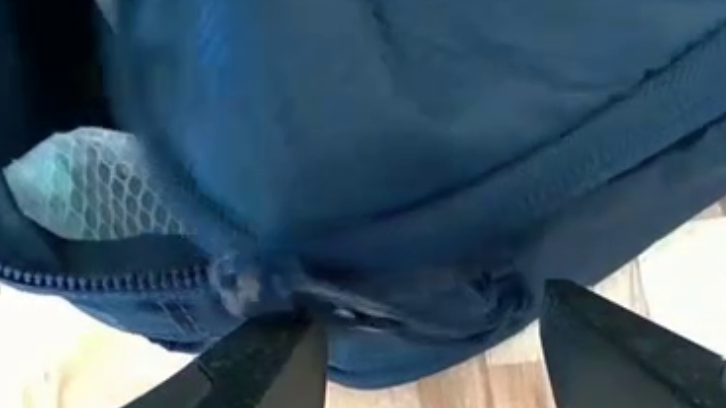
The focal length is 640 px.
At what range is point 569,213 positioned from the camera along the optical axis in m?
0.143

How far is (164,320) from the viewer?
10.6cm

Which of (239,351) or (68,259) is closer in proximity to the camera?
(239,351)

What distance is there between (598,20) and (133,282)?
0.118 metres

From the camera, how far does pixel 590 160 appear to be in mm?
142

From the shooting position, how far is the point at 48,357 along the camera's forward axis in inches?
7.49

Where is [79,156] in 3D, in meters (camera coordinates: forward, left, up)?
(0.110, 0.048, 0.008)

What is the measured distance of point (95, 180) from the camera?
109 mm

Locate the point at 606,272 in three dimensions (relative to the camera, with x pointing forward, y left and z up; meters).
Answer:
(0.165, -0.064, -0.018)

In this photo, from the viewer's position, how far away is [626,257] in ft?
0.543

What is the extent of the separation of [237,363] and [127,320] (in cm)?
4.2

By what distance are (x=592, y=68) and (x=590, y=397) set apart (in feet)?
0.289

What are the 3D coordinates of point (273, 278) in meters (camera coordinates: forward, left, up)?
(0.096, 0.013, -0.011)

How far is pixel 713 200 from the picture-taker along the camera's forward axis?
167 millimetres

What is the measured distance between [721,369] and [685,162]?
9.8 cm

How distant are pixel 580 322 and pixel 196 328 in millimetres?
62

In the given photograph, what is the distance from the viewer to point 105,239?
10.7 centimetres

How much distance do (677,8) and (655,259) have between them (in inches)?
2.57

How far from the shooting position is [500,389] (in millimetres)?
168
